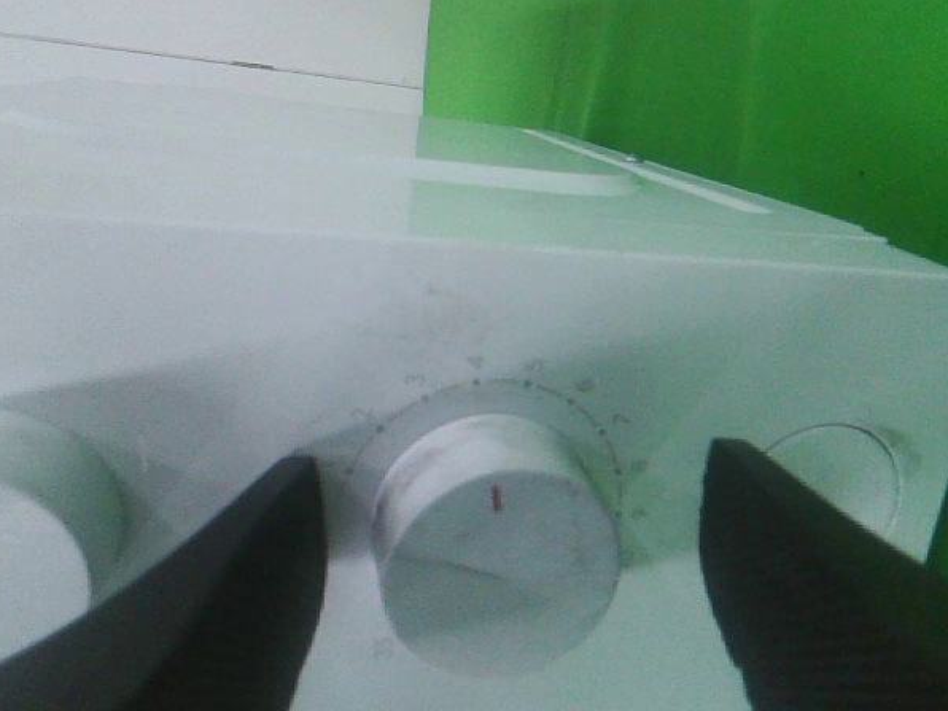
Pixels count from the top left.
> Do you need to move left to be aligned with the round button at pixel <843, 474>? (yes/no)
no
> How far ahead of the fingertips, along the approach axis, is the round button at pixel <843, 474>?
2.3 cm
